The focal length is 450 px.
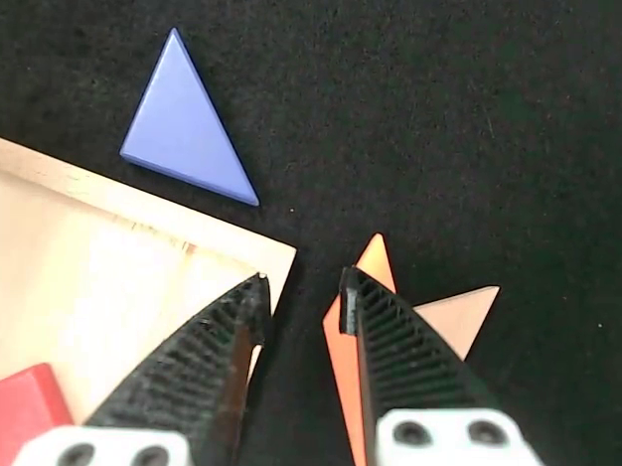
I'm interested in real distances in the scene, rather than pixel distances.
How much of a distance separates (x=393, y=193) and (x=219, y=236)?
62mm

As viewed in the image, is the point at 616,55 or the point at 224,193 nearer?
the point at 224,193

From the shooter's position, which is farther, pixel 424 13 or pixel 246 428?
pixel 424 13

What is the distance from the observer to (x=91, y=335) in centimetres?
14.4

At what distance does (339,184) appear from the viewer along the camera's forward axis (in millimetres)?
157

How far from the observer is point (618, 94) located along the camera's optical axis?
0.169 metres

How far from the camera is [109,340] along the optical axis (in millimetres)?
144

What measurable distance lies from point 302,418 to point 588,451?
0.317 ft

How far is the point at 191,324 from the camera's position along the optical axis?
0.106 m

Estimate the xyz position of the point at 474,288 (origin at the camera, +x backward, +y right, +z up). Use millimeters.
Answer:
(-156, 56, -19)

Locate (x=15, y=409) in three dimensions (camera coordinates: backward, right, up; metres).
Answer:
(-0.136, -0.089, -0.053)

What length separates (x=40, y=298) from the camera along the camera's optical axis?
144 millimetres

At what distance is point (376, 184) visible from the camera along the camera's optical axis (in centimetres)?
15.8

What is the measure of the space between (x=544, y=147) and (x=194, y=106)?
0.125 m

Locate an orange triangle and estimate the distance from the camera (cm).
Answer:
[377, 256], 14.6 cm

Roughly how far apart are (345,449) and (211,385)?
0.076m

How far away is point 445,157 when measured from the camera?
0.161m
